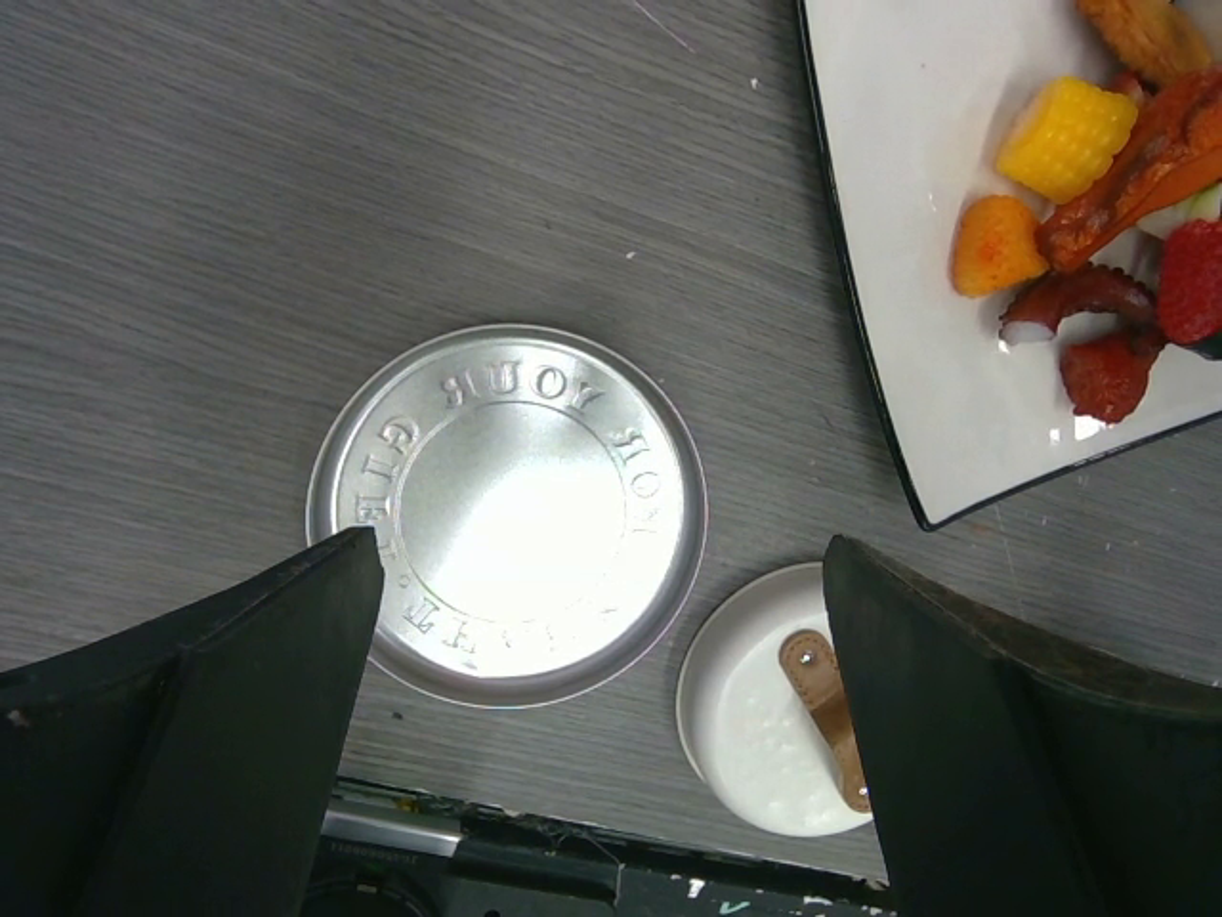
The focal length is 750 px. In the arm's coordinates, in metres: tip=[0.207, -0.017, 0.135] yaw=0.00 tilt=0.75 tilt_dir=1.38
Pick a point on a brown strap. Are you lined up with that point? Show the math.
Brown strap: at (814, 677)
Spot straight below the gripper: (542, 459)
Gap right in the image ~ 0.097 m
Gap up in the image ~ -0.077 m
Image right, in the arm's axes = (cos(yaw), sin(yaw)) = (cos(0.00), sin(0.00)) = (1.000, 0.000)
Image up, in the arm's axes = (-sin(yaw), cos(yaw)) = (0.000, 1.000)
Move = gap right * image right + gap up * image up = 0.097 * (1.000, 0.000) + (-0.077) * (0.000, 1.000) = (0.097, -0.077) m
Target = tip + move = (0.207, -0.017) + (0.097, -0.077) = (0.304, -0.094) m
Distance to move = sqrt(0.097**2 + (-0.077)**2) = 0.124 m
Lined up (within 0.02 m)? 0.124 >= 0.02, so no
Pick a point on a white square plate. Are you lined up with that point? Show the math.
White square plate: at (936, 325)
Spot straight below the gripper: (542, 459)
Gap right in the image ~ 0.141 m
Gap up in the image ~ 0.050 m
Image right, in the arm's axes = (cos(yaw), sin(yaw)) = (cos(0.00), sin(0.00)) = (1.000, 0.000)
Image up, in the arm's axes = (-sin(yaw), cos(yaw)) = (0.000, 1.000)
Move = gap right * image right + gap up * image up = 0.141 * (1.000, 0.000) + 0.050 * (0.000, 1.000) = (0.141, 0.050) m
Target = tip + move = (0.207, -0.017) + (0.141, 0.050) = (0.348, 0.033) m
Distance to move = sqrt(0.141**2 + 0.050**2) = 0.150 m
Lined up (within 0.02 m)? 0.150 >= 0.02, so no
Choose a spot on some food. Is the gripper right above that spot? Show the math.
Food: at (1098, 211)
Spot straight below the gripper: (542, 459)
Gap right in the image ~ 0.176 m
Gap up in the image ~ 0.087 m
Image right, in the arm's axes = (cos(yaw), sin(yaw)) = (cos(0.00), sin(0.00)) = (1.000, 0.000)
Image up, in the arm's axes = (-sin(yaw), cos(yaw)) = (0.000, 1.000)
Move = gap right * image right + gap up * image up = 0.176 * (1.000, 0.000) + 0.087 * (0.000, 1.000) = (0.176, 0.087) m
Target = tip + move = (0.207, -0.017) + (0.176, 0.087) = (0.383, 0.070) m
Distance to move = sqrt(0.176**2 + 0.087**2) = 0.196 m
Lined up (within 0.02 m)? 0.196 >= 0.02, so no
